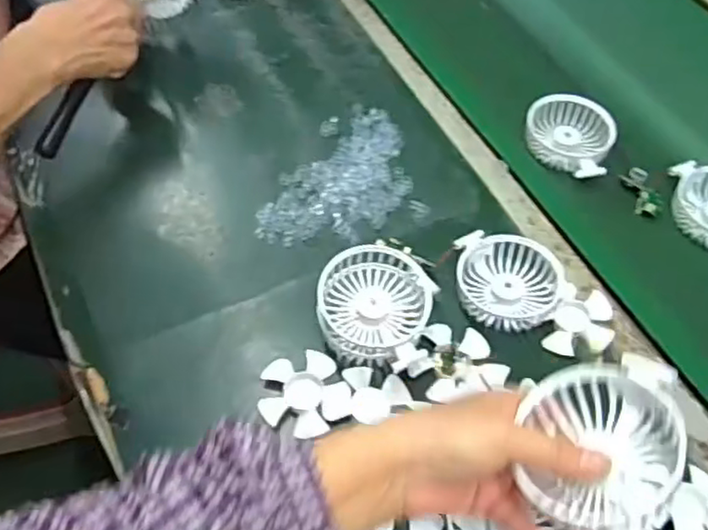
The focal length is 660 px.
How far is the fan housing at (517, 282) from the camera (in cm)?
57.1
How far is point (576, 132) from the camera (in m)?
0.67
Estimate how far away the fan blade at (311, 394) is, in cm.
52.2
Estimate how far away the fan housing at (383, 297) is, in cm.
54.1
